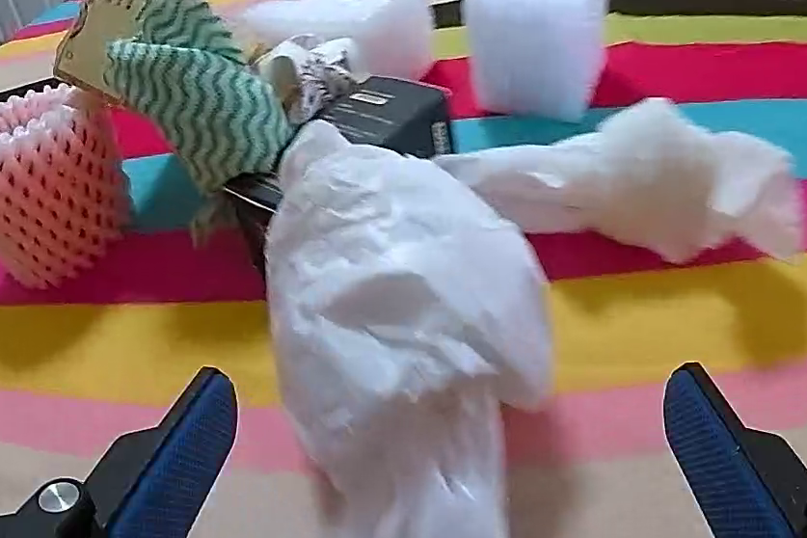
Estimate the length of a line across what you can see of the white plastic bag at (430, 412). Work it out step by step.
True size ≈ 5.5 cm
Edge pixels: (295, 424), (540, 404)
Size in the image = sqrt((540 - 295)^2 + (424 - 404)^2) = 246 px
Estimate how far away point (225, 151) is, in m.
0.189
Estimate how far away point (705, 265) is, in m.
0.195
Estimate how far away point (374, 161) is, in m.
0.144
